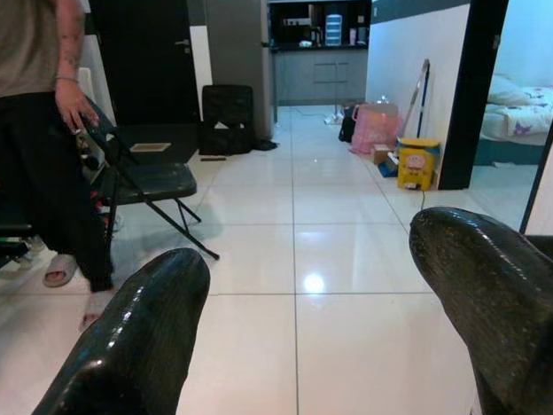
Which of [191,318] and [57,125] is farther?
[57,125]

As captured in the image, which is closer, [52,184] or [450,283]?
[450,283]

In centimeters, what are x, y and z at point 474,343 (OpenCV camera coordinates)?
(4.3, 3.0, 7.8)

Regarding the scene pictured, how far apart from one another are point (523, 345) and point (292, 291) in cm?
117.3

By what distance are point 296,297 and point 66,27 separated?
1.051m

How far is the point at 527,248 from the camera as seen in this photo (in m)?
0.070

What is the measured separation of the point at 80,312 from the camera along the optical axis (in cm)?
115.3

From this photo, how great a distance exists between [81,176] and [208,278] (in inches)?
47.05

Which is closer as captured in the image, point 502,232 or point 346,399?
point 502,232

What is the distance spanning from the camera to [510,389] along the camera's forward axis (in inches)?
2.64

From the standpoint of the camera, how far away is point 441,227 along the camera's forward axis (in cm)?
8.7

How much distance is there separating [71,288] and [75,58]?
0.771 m

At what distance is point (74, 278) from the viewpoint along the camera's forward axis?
1.306 metres

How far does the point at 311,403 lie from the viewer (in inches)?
34.56

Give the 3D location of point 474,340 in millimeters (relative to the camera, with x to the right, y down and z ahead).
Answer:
(43, 29, 78)

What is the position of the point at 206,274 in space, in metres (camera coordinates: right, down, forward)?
(-0.019, 0.019, 0.101)

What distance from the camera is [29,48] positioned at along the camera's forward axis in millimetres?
982

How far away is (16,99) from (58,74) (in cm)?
13.1

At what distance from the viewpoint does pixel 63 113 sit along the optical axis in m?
1.020

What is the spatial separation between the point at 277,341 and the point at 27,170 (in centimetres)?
89.6

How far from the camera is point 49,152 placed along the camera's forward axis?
3.420 ft
